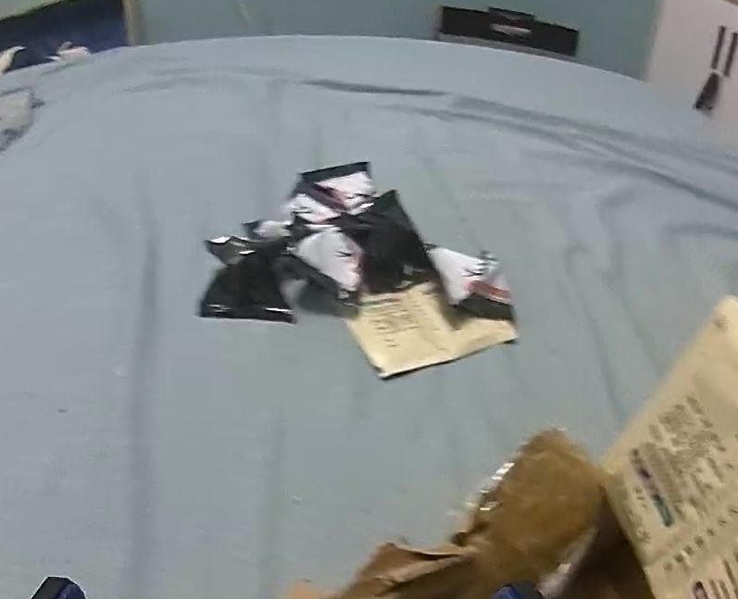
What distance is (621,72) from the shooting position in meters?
1.74

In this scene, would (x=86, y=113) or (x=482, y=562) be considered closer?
(x=482, y=562)

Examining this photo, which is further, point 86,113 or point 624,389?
point 86,113

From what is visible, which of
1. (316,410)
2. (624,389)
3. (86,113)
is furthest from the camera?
(86,113)

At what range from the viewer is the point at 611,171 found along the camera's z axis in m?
0.56

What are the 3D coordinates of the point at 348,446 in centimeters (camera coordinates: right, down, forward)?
(-1.0, 7.1, 27.2)

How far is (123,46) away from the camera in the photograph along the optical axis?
1.47m

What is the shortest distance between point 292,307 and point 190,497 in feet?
0.46

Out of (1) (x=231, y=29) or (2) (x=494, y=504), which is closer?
(2) (x=494, y=504)

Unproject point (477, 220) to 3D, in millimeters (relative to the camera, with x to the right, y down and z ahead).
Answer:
(85, -63, 444)

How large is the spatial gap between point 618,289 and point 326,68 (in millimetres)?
490

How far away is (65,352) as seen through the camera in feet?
1.00

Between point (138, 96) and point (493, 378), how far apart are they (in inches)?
22.10

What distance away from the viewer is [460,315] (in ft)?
1.16

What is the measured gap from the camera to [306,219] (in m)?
0.38

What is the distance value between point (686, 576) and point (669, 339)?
263mm

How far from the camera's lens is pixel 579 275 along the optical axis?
0.40 m

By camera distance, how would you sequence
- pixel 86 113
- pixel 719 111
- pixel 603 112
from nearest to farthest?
pixel 86 113 < pixel 603 112 < pixel 719 111

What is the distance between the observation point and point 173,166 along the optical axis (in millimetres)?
487

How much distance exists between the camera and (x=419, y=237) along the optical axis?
1.254ft

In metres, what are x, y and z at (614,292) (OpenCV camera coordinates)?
(0.180, -0.013, 0.395)

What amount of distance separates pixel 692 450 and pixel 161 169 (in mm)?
465

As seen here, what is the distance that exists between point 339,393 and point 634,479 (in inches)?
6.71
